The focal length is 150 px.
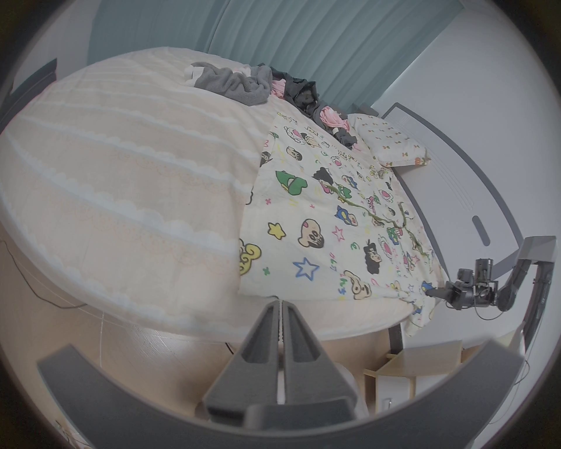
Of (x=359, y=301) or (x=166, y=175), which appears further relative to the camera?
(x=359, y=301)

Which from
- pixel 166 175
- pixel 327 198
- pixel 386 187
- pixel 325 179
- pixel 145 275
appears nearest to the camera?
pixel 145 275

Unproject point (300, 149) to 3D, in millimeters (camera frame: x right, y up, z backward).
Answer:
(43, 155, -291)

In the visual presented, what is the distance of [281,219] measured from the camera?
0.574 ft

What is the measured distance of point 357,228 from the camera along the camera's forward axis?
0.786 feet

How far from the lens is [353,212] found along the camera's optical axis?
25.5cm

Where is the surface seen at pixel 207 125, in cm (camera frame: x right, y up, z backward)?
(-11.9, 16.4, -20.8)

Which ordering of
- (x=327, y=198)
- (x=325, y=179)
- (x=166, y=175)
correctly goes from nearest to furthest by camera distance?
(x=166, y=175) < (x=327, y=198) < (x=325, y=179)

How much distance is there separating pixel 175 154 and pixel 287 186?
0.478 feet

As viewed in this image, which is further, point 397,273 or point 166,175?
point 397,273

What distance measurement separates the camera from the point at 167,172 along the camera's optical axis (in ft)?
0.45

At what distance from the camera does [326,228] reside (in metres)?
0.20

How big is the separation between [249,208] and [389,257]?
0.28 meters

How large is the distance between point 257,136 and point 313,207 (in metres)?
0.17

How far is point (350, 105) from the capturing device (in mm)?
1295

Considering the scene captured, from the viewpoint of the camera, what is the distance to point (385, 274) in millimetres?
223

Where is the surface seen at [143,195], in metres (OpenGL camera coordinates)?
(-0.130, 0.028, -0.112)

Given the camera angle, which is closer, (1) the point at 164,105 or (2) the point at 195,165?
(2) the point at 195,165

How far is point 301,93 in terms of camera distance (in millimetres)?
457

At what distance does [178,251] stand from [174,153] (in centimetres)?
12.5

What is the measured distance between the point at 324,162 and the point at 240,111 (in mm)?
214

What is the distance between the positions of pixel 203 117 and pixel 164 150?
11.7 centimetres

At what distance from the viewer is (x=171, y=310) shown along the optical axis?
0.312 feet
